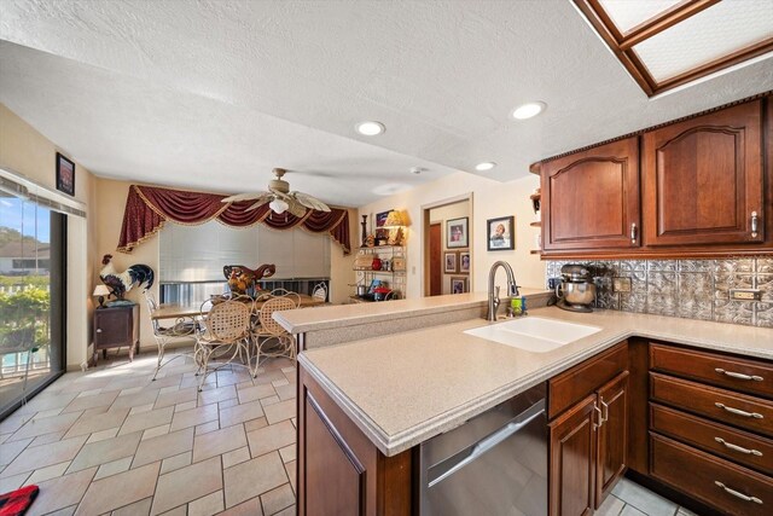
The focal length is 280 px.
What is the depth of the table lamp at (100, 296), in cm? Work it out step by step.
Edge pixels: (101, 283), (101, 307)
True size ≈ 28.2 cm
Apparent size = 307 - 283 = 24 px
Distance = focal length * true size / apparent size = 280 * 28.2 / 24 = 329.0 cm
